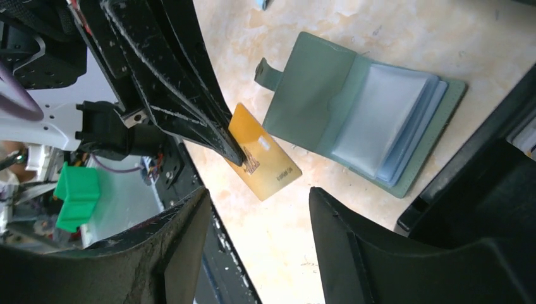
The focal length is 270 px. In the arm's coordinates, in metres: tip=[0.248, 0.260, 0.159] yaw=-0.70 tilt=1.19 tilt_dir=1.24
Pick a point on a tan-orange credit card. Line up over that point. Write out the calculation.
Tan-orange credit card: at (273, 173)
Spot straight below the gripper: (367, 196)
Offset right in the picture: about -0.007 m
Offset up in the picture: about 0.012 m
Picture right, in the arm's axes = (cos(yaw), sin(yaw)) = (cos(-0.70), sin(-0.70)) = (0.765, -0.644)
Picture up, in the arm's axes = (-sin(yaw), cos(yaw)) = (0.644, 0.765)
Move = offset right * picture right + offset up * picture up = -0.007 * (0.765, -0.644) + 0.012 * (0.644, 0.765) = (0.002, 0.014) m
New position = tip + move = (0.248, 0.260) + (0.002, 0.014) = (0.250, 0.274) m
Length of the move = sqrt(0.002^2 + 0.014^2) = 0.014 m
Lined up to begin with (within 0.02 m)? 0.014 < 0.02, so yes
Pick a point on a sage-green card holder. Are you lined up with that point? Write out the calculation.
Sage-green card holder: at (304, 95)
Spot straight below the gripper: (367, 196)
Offset right in the picture: about -0.040 m
Offset up in the picture: about 0.099 m
Picture right, in the arm's axes = (cos(yaw), sin(yaw)) = (cos(-0.70), sin(-0.70)) = (0.765, -0.644)
Picture up, in the arm's axes = (-sin(yaw), cos(yaw)) = (0.644, 0.765)
Move = offset right * picture right + offset up * picture up = -0.040 * (0.765, -0.644) + 0.099 * (0.644, 0.765) = (0.033, 0.101) m
New position = tip + move = (0.248, 0.260) + (0.033, 0.101) = (0.281, 0.361) m
Length of the move = sqrt(0.033^2 + 0.101^2) = 0.106 m
Lined up (within 0.02 m)? 0.106 >= 0.02, so no
